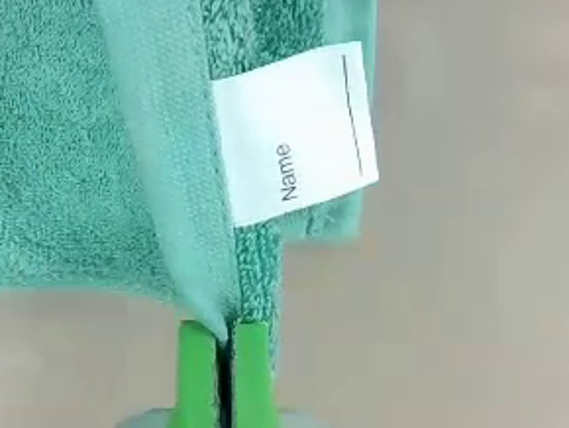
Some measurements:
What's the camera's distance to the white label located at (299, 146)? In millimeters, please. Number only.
146

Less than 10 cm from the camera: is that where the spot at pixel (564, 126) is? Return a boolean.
false

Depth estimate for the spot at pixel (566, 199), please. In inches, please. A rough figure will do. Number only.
10

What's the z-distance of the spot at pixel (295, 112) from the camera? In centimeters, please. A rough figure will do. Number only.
14

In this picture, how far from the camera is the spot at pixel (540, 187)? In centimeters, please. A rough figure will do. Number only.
26

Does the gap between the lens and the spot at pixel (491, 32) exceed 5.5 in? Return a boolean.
true

